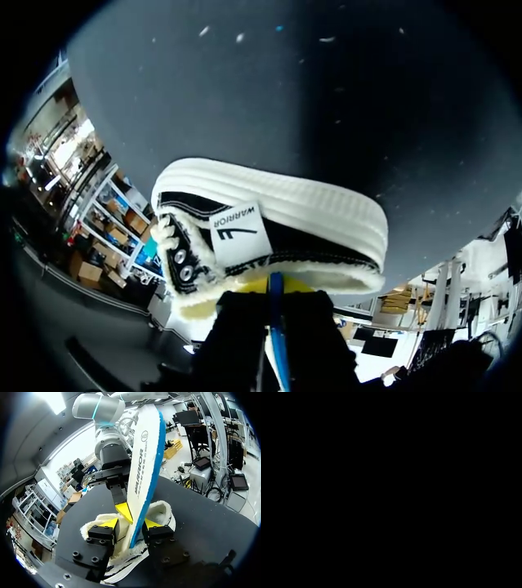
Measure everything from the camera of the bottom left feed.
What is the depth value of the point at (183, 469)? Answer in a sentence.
The camera's distance to the point at (183, 469) comes out to 1.33m.
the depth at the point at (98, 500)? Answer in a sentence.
Along the camera's viewing axis, the point at (98, 500) is 0.41m out.
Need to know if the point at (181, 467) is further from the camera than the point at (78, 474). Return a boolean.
False
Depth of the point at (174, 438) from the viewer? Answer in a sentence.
Looking through the camera, the point at (174, 438) is about 3.08m away.
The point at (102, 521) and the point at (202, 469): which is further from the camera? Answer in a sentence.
Of the point at (102, 521) and the point at (202, 469), the more remote from the camera is the point at (202, 469).
